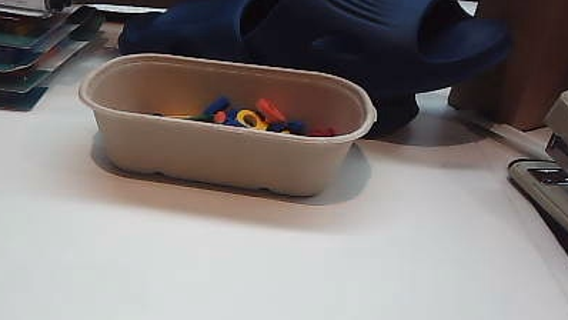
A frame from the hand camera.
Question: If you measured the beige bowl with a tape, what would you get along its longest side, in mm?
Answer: 163

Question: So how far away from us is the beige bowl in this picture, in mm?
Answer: 475

